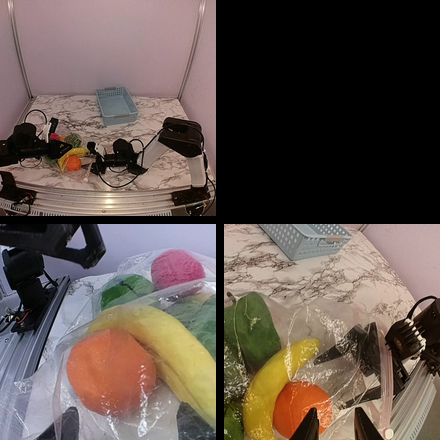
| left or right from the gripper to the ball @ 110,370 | left |
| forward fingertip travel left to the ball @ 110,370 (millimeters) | 27 |
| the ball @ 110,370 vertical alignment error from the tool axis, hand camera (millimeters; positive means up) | +16 |
